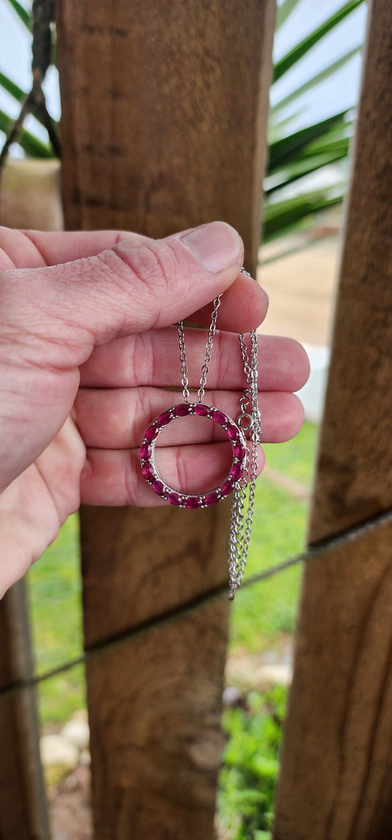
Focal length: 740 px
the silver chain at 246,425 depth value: 22.3 centimeters
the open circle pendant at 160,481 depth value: 21.6 centimeters
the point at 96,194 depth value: 21.8 centimeters
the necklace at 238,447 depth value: 21.0 centimeters
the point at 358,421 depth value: 22.6 centimeters
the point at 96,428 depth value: 22.9 centimeters
